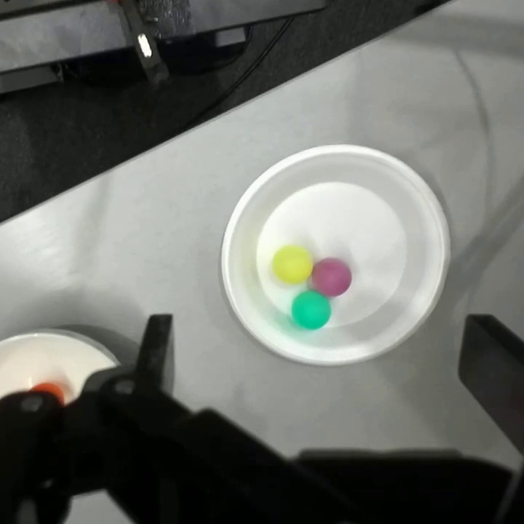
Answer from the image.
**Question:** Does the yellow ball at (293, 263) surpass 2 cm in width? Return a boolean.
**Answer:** true

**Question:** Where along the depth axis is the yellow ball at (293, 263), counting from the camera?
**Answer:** 20 in

